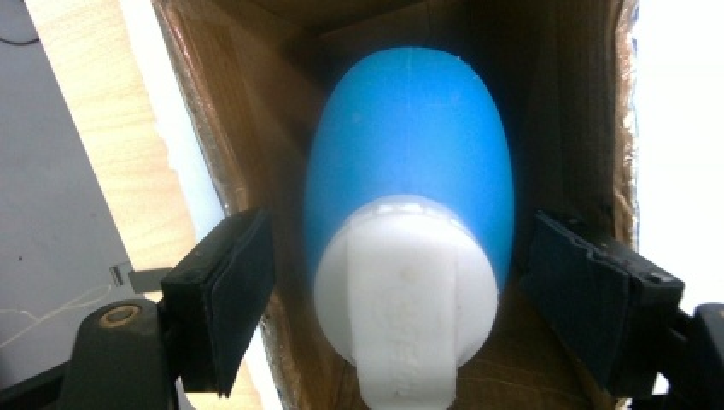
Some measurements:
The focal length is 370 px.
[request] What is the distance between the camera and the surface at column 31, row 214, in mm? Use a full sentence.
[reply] The surface at column 31, row 214 has a depth from the camera of 1107 mm.
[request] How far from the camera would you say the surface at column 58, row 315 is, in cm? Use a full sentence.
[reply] Looking through the camera, the surface at column 58, row 315 is about 119.5 cm away.
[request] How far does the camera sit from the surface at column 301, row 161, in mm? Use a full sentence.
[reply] The camera is separated from the surface at column 301, row 161 by 151 mm.
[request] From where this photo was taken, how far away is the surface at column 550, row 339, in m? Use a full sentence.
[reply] From where the picture was taken, the surface at column 550, row 339 is about 0.148 m away.
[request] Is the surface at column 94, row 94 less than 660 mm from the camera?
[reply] yes
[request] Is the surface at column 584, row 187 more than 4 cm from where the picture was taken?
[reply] yes
